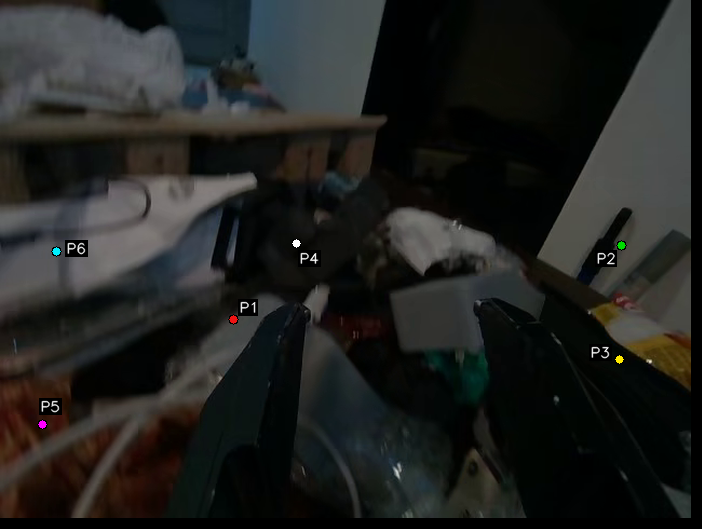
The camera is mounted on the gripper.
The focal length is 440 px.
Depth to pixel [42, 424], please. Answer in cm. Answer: It's about 16 cm away.
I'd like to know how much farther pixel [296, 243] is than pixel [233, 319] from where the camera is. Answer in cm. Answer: About 4 cm further away.
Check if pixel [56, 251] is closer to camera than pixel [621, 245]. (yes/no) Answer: Yes
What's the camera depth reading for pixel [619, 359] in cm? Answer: It's 35 cm away.
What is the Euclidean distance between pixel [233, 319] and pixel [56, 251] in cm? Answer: Around 11 cm.
